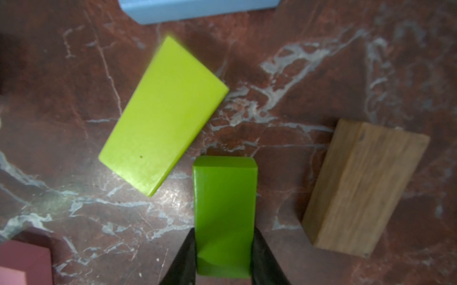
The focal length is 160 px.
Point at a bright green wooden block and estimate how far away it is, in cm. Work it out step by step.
Position in the image: (180, 93)
Opposite edges: (117, 174), (199, 62)
Apparent size = √((199 − 117)² + (174 − 62)²) = 139 px
Real size ≈ 6.0 cm
Distance = focal length × real size / apparent size = 160 × 6.0 / 139 = 6.9 cm
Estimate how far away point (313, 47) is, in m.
0.072
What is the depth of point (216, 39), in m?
0.073
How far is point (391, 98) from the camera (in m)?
0.075
